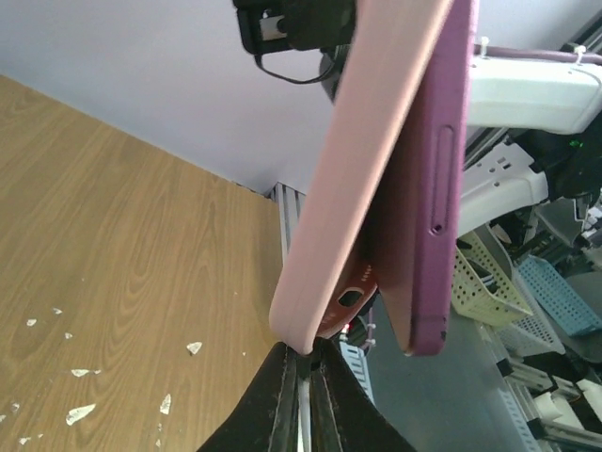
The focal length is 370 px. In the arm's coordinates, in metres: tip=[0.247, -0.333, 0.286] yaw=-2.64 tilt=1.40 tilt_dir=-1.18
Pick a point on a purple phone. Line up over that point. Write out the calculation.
Purple phone: pixel (410, 228)
Where the gripper would land: (302, 362)
Offset right in the picture ≈ -0.005 m (measured in the arm's xy plane; from this camera angle, the point appears right of the landing spot)
Offset up in the picture ≈ 0.001 m
Picture right, in the arm's axes = (cos(yaw), sin(yaw)) = (cos(-2.64), sin(-2.64)) = (-0.877, -0.481)
Picture up, in the arm's axes = (-sin(yaw), cos(yaw)) = (0.481, -0.877)
Move = offset right * picture right + offset up * picture up = -0.005 * (-0.877, -0.481) + 0.001 * (0.481, -0.877) = (0.005, 0.002) m
Target = tip + move = (0.247, -0.333) + (0.005, 0.002) = (0.252, -0.331) m
Length of the move = sqrt(0.005^2 + 0.002^2) = 0.005 m
Lined up before moving (within 0.02 m)? 0.005 < 0.02, so yes
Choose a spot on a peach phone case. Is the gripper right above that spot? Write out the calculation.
Peach phone case: pixel (398, 32)
Where the gripper would land: (302, 362)
Offset right in the picture ≈ -0.028 m (measured in the arm's xy plane; from this camera angle, the point appears right of the landing spot)
Offset up in the picture ≈ 0.004 m
Picture right, in the arm's axes = (cos(yaw), sin(yaw)) = (cos(-2.64), sin(-2.64)) = (-0.877, -0.481)
Picture up, in the arm's axes = (-sin(yaw), cos(yaw)) = (0.481, -0.877)
Move = offset right * picture right + offset up * picture up = -0.028 * (-0.877, -0.481) + 0.004 * (0.481, -0.877) = (0.026, 0.010) m
Target = tip + move = (0.247, -0.333) + (0.026, 0.010) = (0.273, -0.323) m
Length of the move = sqrt(0.026^2 + 0.010^2) = 0.028 m
Lined up (within 0.02 m)? 0.028 >= 0.02, so no
